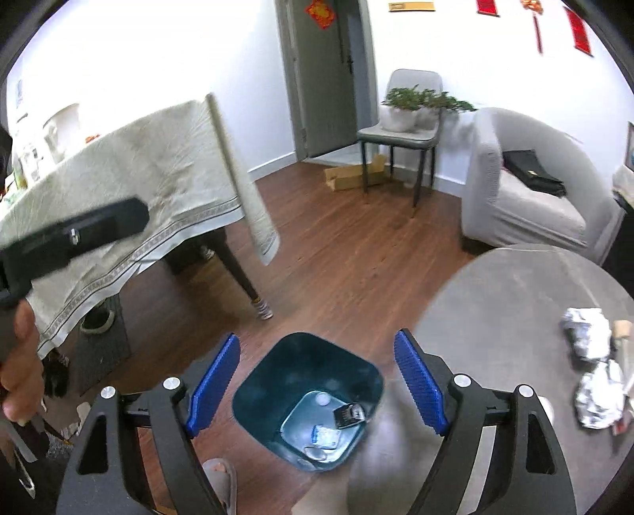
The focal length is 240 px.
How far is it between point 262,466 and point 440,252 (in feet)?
3.491

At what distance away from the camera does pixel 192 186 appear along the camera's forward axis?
42.0cm

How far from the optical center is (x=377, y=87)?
1.294 metres

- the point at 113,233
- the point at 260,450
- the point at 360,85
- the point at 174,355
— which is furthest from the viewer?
the point at 360,85

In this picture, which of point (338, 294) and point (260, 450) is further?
point (338, 294)

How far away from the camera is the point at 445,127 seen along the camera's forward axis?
46.72 inches

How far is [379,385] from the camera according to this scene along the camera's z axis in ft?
1.270

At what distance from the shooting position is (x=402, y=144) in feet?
3.381

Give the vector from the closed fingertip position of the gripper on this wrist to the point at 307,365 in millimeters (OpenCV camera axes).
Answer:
(-23, 193, 409)

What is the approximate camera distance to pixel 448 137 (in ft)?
3.985

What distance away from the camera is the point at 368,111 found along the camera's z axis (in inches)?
100.12

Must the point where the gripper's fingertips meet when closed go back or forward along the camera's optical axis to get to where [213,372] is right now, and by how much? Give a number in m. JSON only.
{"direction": "back", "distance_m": 0.046}

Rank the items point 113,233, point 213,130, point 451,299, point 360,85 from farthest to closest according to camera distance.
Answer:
point 360,85 → point 213,130 → point 451,299 → point 113,233

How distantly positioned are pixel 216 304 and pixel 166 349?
28.1 cm

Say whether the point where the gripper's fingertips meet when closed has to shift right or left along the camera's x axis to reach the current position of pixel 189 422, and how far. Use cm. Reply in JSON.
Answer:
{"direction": "left", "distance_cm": 4.2}

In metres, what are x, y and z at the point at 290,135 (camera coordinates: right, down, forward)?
(-0.247, -1.226, 2.024)

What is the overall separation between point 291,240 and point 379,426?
1111 mm

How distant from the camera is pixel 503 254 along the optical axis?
0.220 meters

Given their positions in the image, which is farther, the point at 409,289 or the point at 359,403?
the point at 409,289

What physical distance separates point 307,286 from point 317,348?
48.2 cm

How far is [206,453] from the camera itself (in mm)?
486

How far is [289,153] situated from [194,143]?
6.326 ft

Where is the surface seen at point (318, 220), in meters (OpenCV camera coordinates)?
(0.011, -0.250, 1.308)

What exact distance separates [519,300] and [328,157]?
230.7cm

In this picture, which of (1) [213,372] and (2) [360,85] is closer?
(1) [213,372]

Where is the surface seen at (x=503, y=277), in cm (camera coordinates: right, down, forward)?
(19.1, 1.1, 19.6)

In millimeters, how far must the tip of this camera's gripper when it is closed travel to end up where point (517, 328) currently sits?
175
